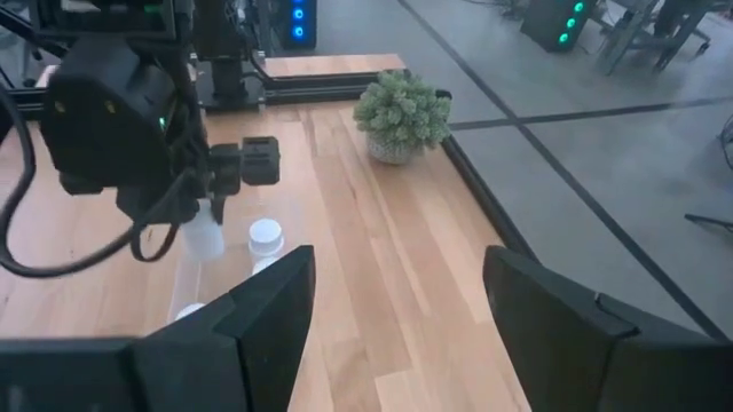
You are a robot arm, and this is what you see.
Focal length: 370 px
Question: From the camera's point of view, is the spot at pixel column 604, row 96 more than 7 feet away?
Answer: yes

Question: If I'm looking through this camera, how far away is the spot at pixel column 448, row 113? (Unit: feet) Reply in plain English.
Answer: It's about 1.9 feet away.

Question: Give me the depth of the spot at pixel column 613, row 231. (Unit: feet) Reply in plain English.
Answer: 6.0 feet.

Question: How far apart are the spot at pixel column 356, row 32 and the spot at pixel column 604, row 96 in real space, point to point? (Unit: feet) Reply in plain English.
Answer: That's roughly 6.7 feet.

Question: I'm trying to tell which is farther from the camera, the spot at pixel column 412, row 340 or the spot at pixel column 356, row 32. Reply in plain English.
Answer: The spot at pixel column 356, row 32, I'd say.

